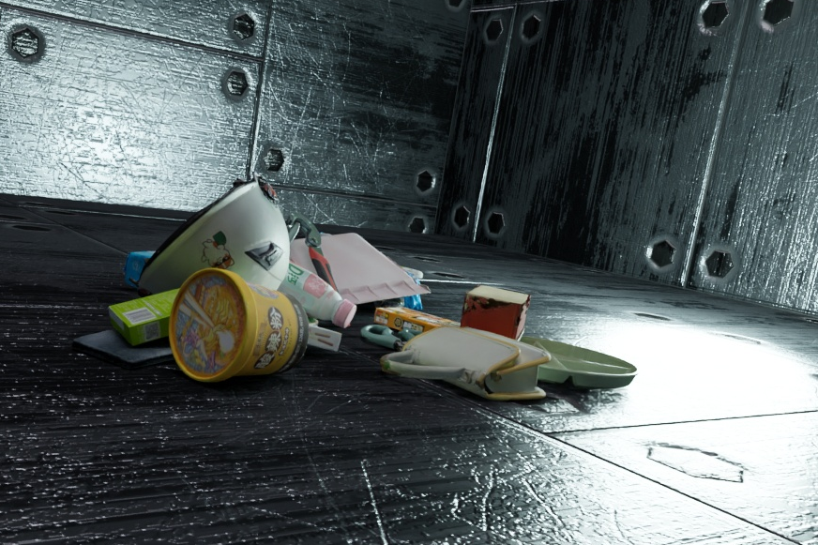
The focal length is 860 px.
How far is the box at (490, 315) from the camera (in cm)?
126.7
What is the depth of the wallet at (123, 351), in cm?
97.6
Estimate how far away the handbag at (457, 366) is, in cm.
105.3
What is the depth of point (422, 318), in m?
1.347
